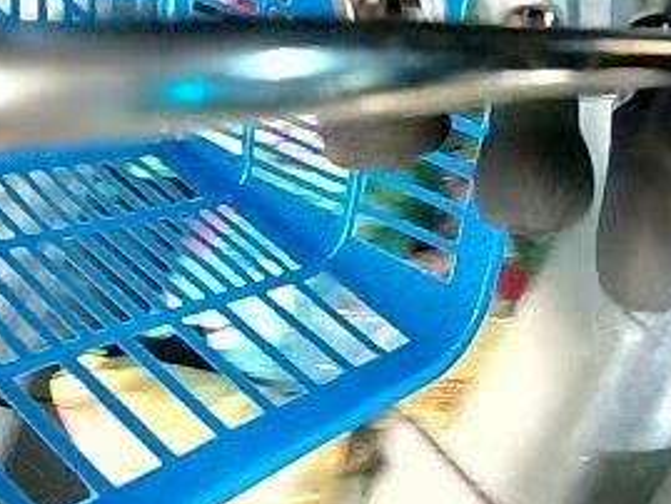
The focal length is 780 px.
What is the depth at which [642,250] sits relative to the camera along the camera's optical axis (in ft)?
0.40

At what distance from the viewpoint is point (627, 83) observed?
93 millimetres

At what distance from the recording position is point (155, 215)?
1.164 ft

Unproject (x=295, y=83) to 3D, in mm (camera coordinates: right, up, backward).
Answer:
(-3, 14, -66)

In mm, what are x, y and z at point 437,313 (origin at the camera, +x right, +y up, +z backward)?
(40, -24, -308)

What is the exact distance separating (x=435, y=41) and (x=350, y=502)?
77.3 centimetres

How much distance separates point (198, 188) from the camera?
15.03 inches

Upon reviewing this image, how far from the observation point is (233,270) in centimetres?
35.4

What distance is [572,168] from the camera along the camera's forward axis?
130 mm

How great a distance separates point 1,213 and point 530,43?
30.7cm

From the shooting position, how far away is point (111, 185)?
37.0 centimetres

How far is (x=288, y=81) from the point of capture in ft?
0.22

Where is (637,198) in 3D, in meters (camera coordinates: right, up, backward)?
(0.048, 0.009, -0.118)

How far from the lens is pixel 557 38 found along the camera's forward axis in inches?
3.31
